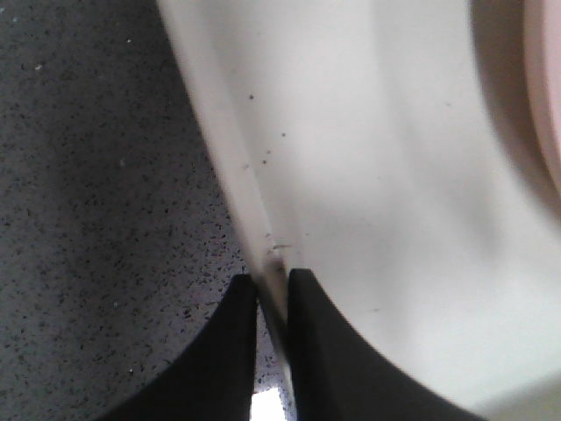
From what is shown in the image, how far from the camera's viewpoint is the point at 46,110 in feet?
0.789

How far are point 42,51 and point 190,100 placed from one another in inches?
3.40

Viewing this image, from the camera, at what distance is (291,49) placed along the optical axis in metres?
0.126

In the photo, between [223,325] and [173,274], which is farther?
[173,274]

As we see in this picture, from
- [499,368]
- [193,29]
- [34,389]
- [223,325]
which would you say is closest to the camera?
[223,325]

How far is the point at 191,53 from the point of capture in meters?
0.132

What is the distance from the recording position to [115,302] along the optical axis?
0.233 metres

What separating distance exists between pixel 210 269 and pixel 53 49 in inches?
5.98

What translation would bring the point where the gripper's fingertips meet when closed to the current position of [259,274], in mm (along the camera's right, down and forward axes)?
(-4, -4, 12)

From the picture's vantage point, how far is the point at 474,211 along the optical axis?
0.453 feet

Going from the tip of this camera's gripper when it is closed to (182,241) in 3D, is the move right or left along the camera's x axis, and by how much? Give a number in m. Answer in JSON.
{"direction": "left", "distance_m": 0.050}

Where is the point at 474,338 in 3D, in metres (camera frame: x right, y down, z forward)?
(0.067, 0.049, 0.144)

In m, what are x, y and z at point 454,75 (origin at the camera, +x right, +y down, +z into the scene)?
(0.055, -0.035, 0.132)

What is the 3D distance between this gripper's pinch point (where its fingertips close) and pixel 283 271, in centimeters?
1.4

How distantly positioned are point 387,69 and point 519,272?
7.9 cm

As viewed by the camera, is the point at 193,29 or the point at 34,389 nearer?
the point at 193,29

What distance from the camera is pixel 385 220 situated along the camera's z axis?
0.135 meters

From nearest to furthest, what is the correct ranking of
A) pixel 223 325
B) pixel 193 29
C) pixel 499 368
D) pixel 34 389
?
pixel 223 325, pixel 193 29, pixel 499 368, pixel 34 389

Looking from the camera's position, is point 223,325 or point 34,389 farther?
point 34,389

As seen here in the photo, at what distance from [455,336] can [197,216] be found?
145mm

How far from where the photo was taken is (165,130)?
245 millimetres

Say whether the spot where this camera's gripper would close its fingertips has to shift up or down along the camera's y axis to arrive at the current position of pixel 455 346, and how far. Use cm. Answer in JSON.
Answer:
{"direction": "down", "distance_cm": 2.1}

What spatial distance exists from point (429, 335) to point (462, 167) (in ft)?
0.182

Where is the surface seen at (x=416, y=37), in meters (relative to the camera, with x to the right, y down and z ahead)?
(0.043, -0.045, 0.129)

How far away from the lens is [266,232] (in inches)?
5.40

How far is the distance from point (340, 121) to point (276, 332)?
6.4 centimetres

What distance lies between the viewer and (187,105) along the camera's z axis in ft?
0.813
